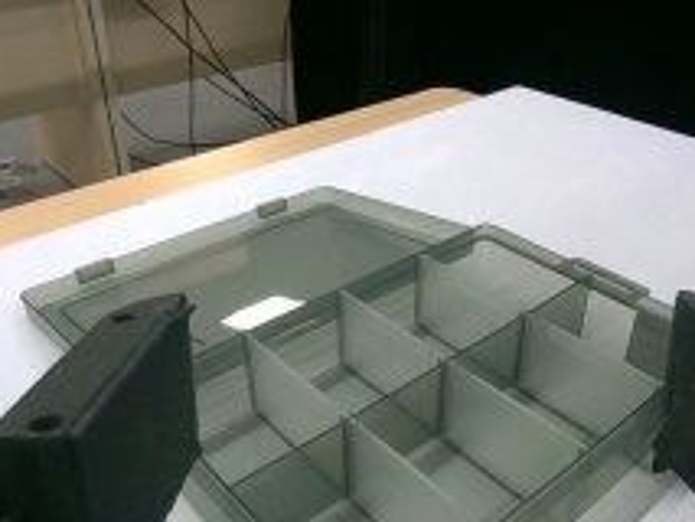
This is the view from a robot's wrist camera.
**From where this photo was taken, how far away is the spot at x=533, y=252 (cm)?**
34.2

**How far off is the spot at x=683, y=164 from whoever took this picture (cm)?**
52.9

**How far from the camera would you say the spot at x=641, y=438 is (cm)?**
25.2

**If I'm looking through this camera, how far away is the spot at x=66, y=425 (cm)?**
6.8

